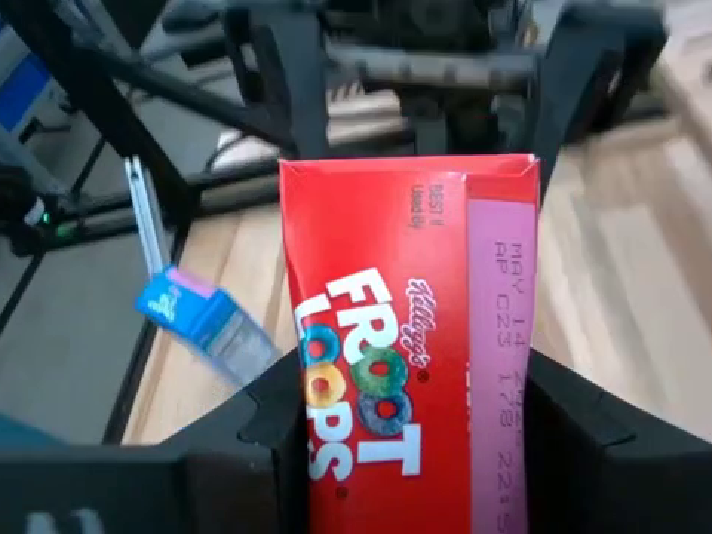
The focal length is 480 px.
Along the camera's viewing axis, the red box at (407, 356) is 6.9 cm out.
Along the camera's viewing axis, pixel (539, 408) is 7.3 cm out.
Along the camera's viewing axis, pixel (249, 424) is 6.4 cm out.
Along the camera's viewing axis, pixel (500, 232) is 7.1 cm out.
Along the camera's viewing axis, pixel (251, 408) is 6.8 cm out.
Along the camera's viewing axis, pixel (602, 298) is 39.2 cm out.
